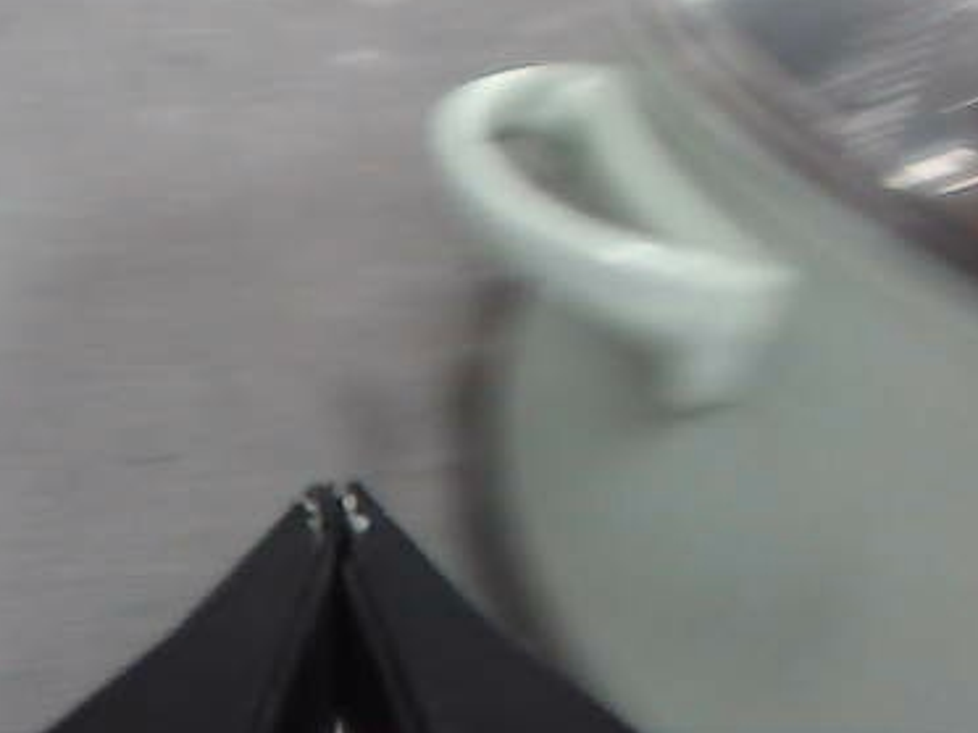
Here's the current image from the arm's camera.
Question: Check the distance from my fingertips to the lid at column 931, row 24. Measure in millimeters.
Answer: 246 mm.

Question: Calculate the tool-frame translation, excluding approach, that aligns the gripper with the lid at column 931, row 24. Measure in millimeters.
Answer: Right by 151 mm / up by 27 mm.

